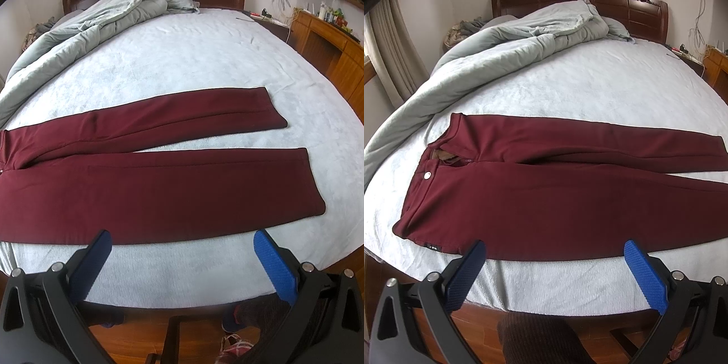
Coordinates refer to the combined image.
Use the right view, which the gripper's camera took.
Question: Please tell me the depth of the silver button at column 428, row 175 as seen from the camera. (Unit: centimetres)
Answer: About 33 centimetres.

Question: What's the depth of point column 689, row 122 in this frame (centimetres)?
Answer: About 40 centimetres.

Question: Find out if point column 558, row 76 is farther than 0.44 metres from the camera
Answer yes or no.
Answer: Yes.

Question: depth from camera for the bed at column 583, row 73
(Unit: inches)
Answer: About 24 inches.

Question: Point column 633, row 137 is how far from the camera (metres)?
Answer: About 0.37 metres.

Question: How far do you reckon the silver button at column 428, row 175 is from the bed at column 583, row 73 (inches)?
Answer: About 27 inches.

